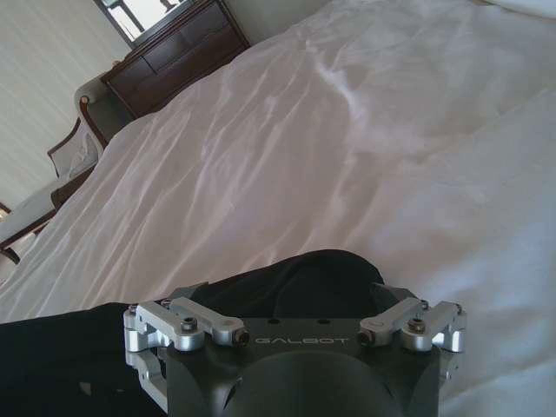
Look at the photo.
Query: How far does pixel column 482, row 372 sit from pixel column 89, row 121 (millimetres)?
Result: 2944 millimeters
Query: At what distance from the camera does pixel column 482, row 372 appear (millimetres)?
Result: 177 millimeters
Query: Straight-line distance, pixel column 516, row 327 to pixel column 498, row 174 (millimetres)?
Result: 124 millimeters
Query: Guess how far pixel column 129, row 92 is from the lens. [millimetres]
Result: 2737 millimeters
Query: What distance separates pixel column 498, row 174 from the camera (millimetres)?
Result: 257 millimeters
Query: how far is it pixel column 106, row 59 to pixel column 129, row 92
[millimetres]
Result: 562 millimeters
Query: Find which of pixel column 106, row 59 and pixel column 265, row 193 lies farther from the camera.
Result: pixel column 106, row 59
